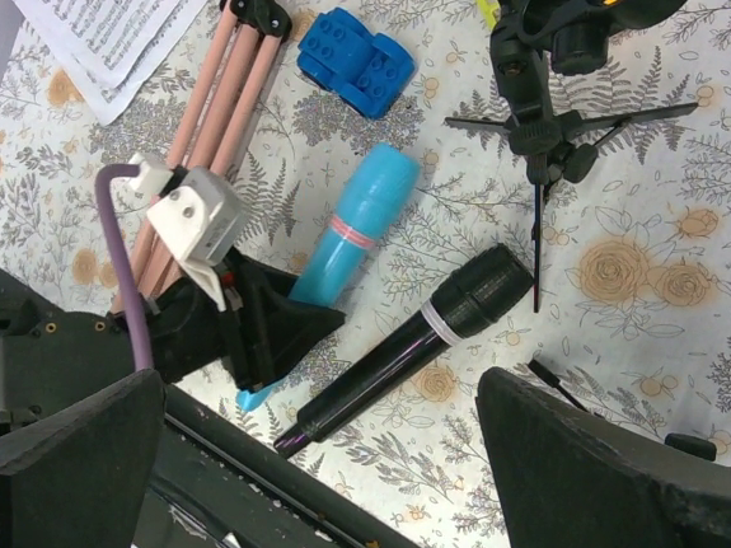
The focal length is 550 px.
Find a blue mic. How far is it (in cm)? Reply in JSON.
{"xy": [356, 223], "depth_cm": 38.6}
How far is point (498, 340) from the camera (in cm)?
39.0
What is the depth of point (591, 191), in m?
0.370
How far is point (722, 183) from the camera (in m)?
0.337
